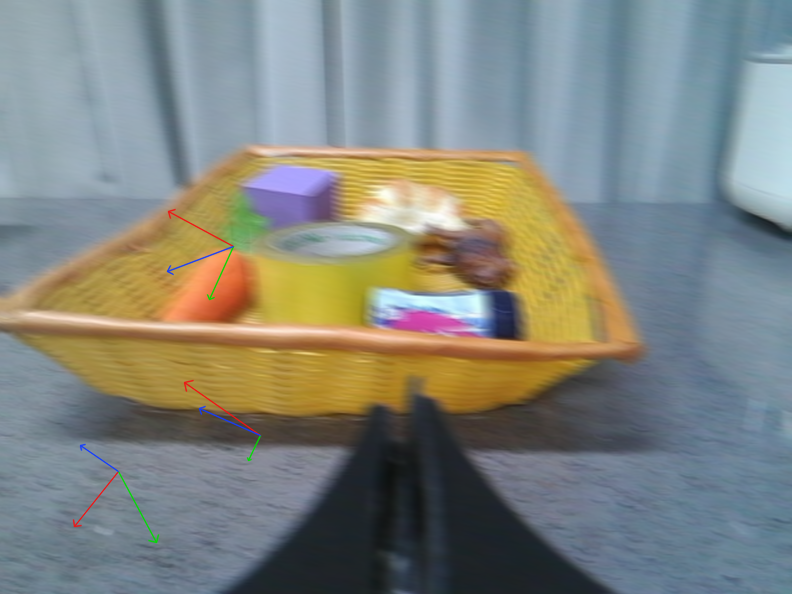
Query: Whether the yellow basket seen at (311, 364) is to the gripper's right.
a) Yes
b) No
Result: b) No
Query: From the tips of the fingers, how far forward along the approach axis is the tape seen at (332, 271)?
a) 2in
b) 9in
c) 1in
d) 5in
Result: b) 9in
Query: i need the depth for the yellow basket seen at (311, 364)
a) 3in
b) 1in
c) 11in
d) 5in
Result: c) 11in
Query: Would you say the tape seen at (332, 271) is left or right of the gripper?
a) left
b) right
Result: a) left
